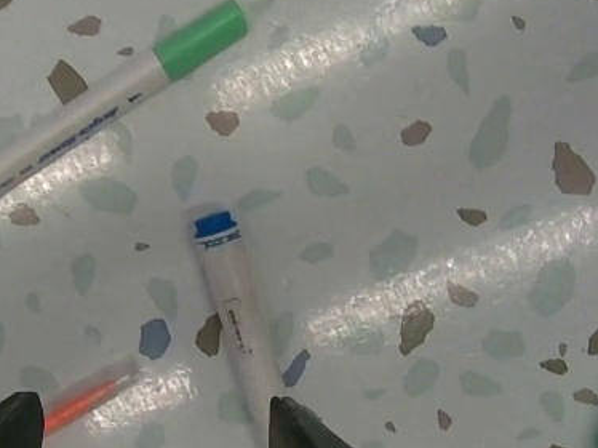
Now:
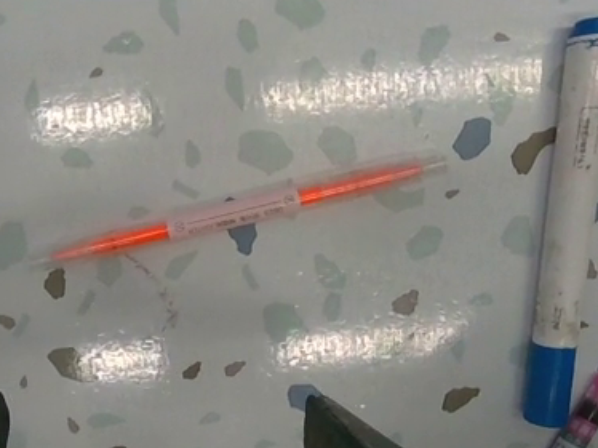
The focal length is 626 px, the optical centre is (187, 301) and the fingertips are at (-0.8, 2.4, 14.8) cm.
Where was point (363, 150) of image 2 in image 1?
[62, 379]
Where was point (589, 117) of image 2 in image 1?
[231, 308]
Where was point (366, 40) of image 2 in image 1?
[24, 287]
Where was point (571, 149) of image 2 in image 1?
[232, 337]
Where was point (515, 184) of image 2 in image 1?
[210, 366]
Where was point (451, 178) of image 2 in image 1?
[149, 377]
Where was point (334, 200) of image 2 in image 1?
[58, 428]
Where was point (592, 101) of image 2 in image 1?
[229, 294]
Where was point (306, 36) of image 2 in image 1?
out of view
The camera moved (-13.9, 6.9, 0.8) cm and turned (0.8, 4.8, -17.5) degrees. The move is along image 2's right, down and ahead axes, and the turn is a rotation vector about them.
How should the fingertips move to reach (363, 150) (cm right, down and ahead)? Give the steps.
Same point in image 1: (62, 379)
Lens distortion: small
With the camera's turn undone = (62, 379) rotated by (-0.8, -4.8, 17.5) degrees = (-13, 339)
Shift in x = -13 - 363 = -376 px
Pixels from centre = -13 - 187 = -200 px
Depth = (focal length * move right - pixels from centre * move ahead) / shift = (626 * (-13.9) - (-200) * 0.8) / (-376) = (-8701.4 - (-160)) / (-376) = -8541.4 / (-376) = 22.7 cm
Right of the camera = (x - centre x) * depth / focal length = (363 - 187) * 22.7 / 626 = 6.4 cm
Down from the camera = (y - centre y) * depth / focal length = (150 - 301) * 22.7 / 626 = -5.5 cm
From the fingertips = (right, down, depth) - fingertips = (6.4, -5.5, 22.7) - (-0.8, 2.4, 14.8) = (7.2, -7.9, 7.9) cm
Between the fingers? no
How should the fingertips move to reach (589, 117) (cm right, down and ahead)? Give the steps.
Same point in image 1: (231, 308)
Lens distortion: small
With the camera's turn undone = (231, 308) rotated by (-0.8, -4.8, 17.5) degrees = (174, 322)
Shift in x = 174 - 589 = -415 px
Pixels from centre = 174 - 187 = -13 px
Depth = (focal length * move right - pixels from centre * move ahead) / shift = (626 * (-13.9) - (-13) * 0.8) / (-415) = (-8701.4 - (-10.4)) / (-415) = -8691 / (-415) = 20.9 cm
Right of the camera: about 13.6 cm
Down from the camera: about -6.2 cm
From the fingertips = (right, down, depth) - fingertips = (13.6, -6.2, 20.9) - (-0.8, 2.4, 14.8) = (14.4, -8.6, 6.1) cm
Between the fingers? no
